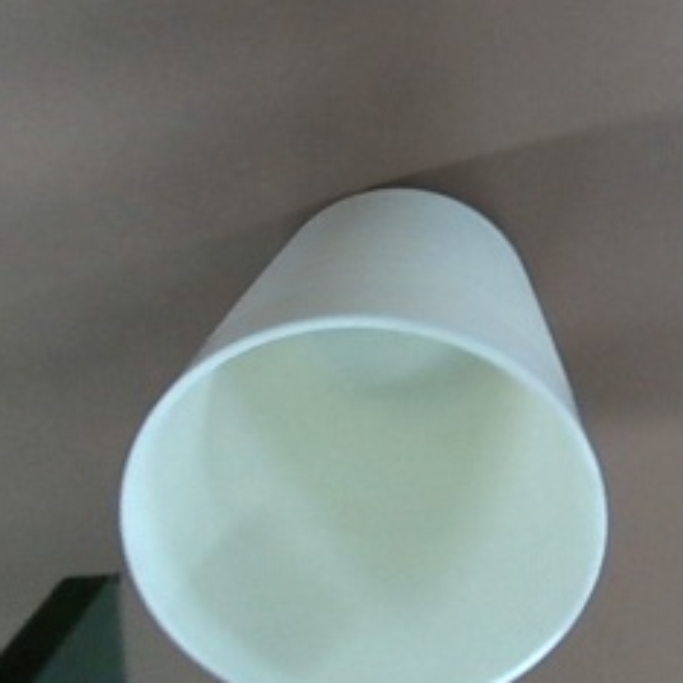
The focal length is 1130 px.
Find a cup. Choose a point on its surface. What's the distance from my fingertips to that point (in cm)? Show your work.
Where the fingertips would meet: at (426, 597), depth ≈ 16.4 cm
Cup: at (361, 495), depth ≈ 22.7 cm
Ahead = object depth − fingertip depth = 22.7 − 16.4 = 6.3 cm
Right of the fingertips ≈ -1.7 cm
Down from the fingertips ≈ 0.2 cm
Straight-line distance = √(ahead² + right² + down²) = √(6.3² + (-1.7)² + 0.2²) = 6.5 cm
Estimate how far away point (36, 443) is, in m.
0.264
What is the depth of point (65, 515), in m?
0.271
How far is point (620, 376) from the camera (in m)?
0.258
